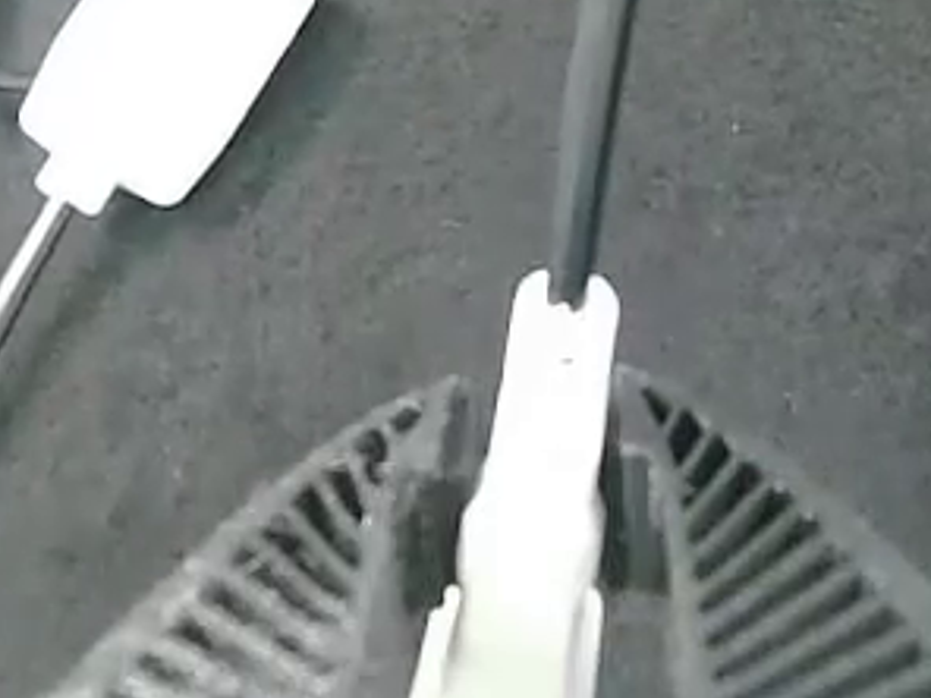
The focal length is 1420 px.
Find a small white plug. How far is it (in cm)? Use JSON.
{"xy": [183, 26], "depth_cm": 23.9}
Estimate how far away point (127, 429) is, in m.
0.234
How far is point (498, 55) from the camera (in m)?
0.245
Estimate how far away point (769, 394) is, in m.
0.211
